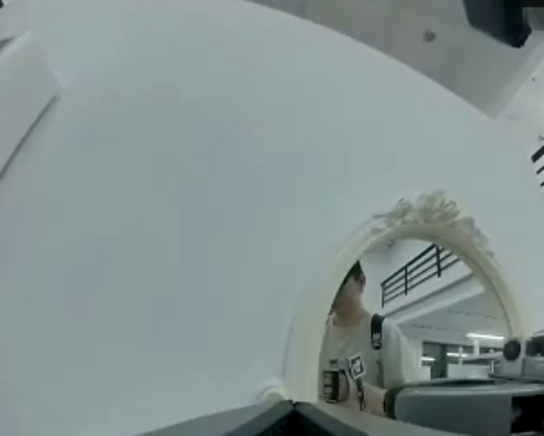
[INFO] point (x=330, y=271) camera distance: 48.4 cm.
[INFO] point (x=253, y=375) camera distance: 42.4 cm.
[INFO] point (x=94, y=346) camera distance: 44.3 cm.
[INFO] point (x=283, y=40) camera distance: 96.8 cm.
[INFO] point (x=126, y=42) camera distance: 99.9 cm.
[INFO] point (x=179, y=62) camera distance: 89.8 cm.
